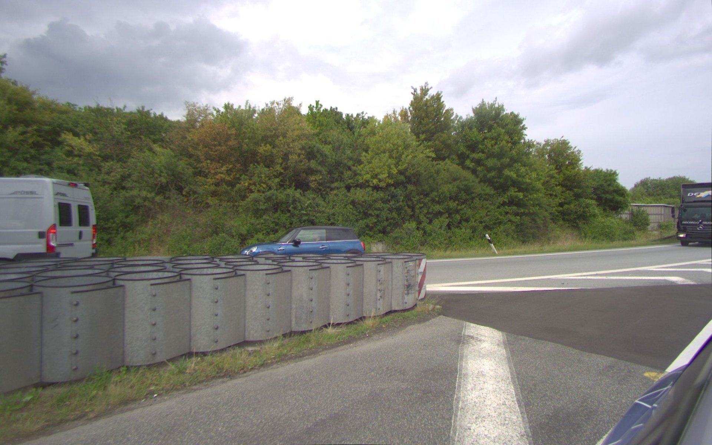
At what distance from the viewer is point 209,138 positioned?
18847mm

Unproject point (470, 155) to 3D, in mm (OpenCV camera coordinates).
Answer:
(7789, -3938, 24171)

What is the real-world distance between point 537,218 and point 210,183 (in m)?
21.1

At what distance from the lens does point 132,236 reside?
16.5 metres

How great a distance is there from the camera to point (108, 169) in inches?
688

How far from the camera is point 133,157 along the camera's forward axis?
18152mm

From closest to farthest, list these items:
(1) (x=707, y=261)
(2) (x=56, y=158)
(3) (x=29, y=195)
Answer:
(3) (x=29, y=195) < (1) (x=707, y=261) < (2) (x=56, y=158)

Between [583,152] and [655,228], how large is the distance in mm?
13206

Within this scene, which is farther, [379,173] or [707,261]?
[379,173]

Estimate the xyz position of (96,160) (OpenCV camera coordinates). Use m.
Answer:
(-12.83, -2.79, 18.52)

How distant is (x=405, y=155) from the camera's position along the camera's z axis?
20380 mm

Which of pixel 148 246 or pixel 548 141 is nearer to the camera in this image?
pixel 148 246

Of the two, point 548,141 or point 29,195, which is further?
point 548,141

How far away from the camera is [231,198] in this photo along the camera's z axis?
19396mm

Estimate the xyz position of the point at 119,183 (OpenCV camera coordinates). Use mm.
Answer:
(-11733, -1706, 18657)

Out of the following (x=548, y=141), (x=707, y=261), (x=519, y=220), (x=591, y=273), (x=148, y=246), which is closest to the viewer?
(x=591, y=273)

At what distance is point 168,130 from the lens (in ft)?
70.3

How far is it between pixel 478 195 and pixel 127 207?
60.8ft

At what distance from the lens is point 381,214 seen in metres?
19.9

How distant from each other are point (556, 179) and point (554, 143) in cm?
398

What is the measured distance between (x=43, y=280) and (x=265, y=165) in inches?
661

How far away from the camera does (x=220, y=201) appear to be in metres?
19.8

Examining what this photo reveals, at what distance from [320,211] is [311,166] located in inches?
95.3
